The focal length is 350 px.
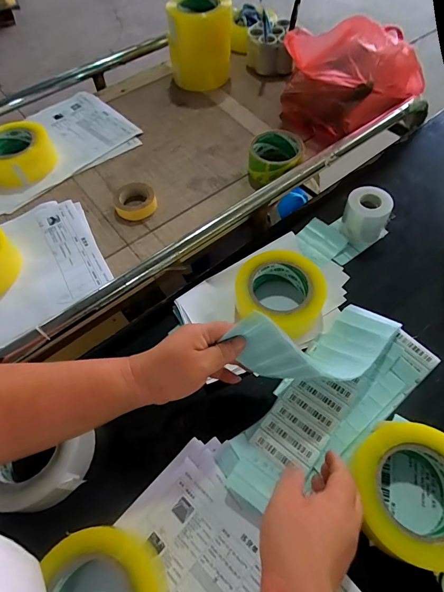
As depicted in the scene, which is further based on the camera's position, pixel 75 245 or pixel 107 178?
pixel 107 178

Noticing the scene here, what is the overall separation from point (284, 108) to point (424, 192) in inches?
12.72

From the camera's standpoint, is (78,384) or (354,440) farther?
(354,440)

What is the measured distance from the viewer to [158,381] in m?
0.342

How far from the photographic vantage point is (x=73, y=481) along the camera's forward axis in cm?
41.4

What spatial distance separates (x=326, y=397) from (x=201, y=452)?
17.3 cm

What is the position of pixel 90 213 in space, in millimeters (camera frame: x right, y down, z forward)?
(-227, -142, 610)

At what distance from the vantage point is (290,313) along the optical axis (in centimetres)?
48.2

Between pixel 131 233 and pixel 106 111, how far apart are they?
35.4cm

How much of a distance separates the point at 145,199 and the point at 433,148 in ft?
1.871

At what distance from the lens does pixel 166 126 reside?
745 millimetres

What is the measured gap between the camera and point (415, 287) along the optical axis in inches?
21.12

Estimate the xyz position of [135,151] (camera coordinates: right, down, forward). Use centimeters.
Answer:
(-17.4, -29.2, 71.2)

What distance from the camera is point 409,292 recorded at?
53.3cm

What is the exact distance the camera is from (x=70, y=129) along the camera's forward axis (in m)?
0.749

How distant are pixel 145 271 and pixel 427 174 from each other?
55.4 centimetres

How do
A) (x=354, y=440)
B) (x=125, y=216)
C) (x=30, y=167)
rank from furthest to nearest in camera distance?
1. (x=30, y=167)
2. (x=125, y=216)
3. (x=354, y=440)

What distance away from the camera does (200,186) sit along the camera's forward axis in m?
0.640

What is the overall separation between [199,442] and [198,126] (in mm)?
616

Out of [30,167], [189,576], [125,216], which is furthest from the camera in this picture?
[30,167]

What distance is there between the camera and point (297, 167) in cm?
59.0

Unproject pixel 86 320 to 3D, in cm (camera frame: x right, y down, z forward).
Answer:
(-19.5, 3.5, 50.9)

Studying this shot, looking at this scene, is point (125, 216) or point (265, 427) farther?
point (125, 216)
